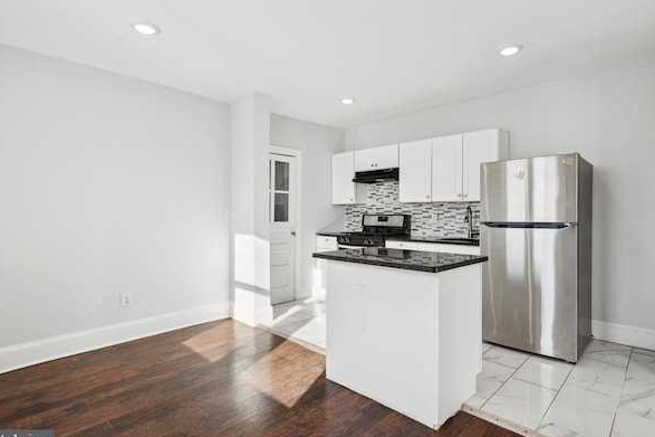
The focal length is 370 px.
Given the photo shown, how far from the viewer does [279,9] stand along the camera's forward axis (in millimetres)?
2381

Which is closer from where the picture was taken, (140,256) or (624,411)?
(624,411)

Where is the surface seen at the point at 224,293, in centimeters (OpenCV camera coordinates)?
(-116, 85, 427)

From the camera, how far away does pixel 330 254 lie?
261cm

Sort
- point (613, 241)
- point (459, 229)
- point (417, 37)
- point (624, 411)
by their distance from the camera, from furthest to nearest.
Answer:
point (459, 229) → point (613, 241) → point (417, 37) → point (624, 411)

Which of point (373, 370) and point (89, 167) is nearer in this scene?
point (373, 370)

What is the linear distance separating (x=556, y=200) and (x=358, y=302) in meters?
1.79

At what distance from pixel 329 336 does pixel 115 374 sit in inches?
63.6

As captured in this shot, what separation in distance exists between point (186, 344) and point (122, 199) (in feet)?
4.78

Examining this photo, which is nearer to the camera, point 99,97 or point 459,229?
point 99,97

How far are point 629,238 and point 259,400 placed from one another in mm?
3325

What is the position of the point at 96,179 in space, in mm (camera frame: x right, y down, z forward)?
(-2034, -345, 3333)

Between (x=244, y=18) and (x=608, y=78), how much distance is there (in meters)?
3.17

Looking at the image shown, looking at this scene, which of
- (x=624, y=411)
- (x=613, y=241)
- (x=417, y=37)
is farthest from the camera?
(x=613, y=241)

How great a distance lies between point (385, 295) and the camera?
2.26 meters

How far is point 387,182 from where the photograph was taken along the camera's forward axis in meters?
5.04

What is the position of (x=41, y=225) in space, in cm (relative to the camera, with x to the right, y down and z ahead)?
(-229, 5, 305)

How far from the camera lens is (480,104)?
4.13 metres

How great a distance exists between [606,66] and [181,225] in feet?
13.9

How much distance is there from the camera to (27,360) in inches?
117

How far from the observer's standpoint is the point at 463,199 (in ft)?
13.1

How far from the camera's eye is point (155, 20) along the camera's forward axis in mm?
2527

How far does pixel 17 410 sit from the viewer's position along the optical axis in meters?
2.29
